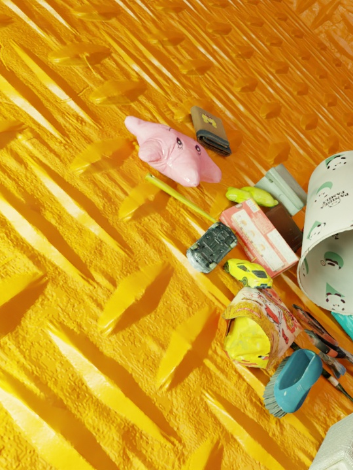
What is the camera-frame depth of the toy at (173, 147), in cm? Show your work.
Opposite edges: (124, 124), (221, 179)
Real size across the view: about 19.9 cm
Apparent size = sqrt((221 - 124)^2 + (179 - 124)^2) = 112 px
Focal length: about 600 px
Depth = focal length * real size / apparent size = 600 * 19.9 / 112 = 106.6 cm
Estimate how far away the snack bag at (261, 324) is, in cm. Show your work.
Opposite edges: (266, 288), (267, 371)
Real size across the view: about 13.2 cm
Apparent size = sqrt((267 - 266)^2 + (371 - 288)^2) = 83 px
Depth = focal length * real size / apparent size = 600 * 13.2 / 83 = 95.4 cm
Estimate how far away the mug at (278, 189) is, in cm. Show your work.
Opposite edges: (265, 172), (302, 208)
Real size across the view: about 10.8 cm
Apparent size = sqrt((302 - 265)^2 + (208 - 172)^2) = 52 px
Depth = focal length * real size / apparent size = 600 * 10.8 / 52 = 124.6 cm
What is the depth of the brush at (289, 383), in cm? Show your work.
Opposite edges: (312, 351), (272, 414)
Real size across the view: about 11.3 cm
Apparent size = sqrt((312 - 272)^2 + (414 - 351)^2) = 75 px
Depth = focal length * real size / apparent size = 600 * 11.3 / 75 = 90.4 cm
